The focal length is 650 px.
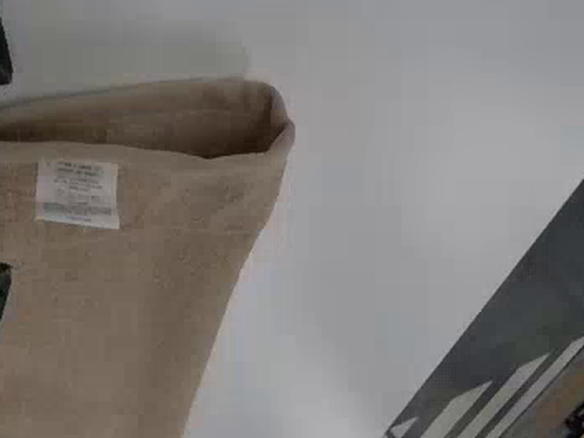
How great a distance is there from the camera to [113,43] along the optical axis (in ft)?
0.732

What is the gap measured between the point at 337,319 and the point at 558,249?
366.3 cm

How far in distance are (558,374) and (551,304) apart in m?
2.284

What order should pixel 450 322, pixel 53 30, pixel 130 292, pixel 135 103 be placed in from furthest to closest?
1. pixel 450 322
2. pixel 130 292
3. pixel 135 103
4. pixel 53 30

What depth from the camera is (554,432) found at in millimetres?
8906

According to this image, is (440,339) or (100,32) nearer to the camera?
(100,32)

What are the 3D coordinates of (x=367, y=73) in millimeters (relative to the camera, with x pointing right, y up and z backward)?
(36, 71, -318)

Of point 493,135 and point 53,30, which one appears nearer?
point 53,30

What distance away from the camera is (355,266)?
45.3 centimetres

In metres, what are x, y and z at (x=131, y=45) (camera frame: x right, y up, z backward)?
(-0.058, 0.063, -0.228)

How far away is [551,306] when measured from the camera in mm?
4642

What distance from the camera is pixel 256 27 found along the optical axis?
0.841 feet

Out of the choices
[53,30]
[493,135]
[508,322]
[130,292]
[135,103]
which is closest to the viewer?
[53,30]

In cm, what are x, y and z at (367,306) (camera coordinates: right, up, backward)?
(5.7, -6.6, -51.0)

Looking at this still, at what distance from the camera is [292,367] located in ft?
1.663

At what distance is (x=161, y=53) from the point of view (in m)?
0.239

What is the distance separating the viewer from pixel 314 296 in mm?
449

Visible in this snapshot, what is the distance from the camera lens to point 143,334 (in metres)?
0.351

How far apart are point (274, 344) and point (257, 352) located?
14 mm

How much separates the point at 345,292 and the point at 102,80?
0.283 m

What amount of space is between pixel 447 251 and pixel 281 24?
31.3 centimetres

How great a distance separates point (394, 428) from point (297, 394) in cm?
408.5

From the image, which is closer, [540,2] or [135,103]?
[135,103]
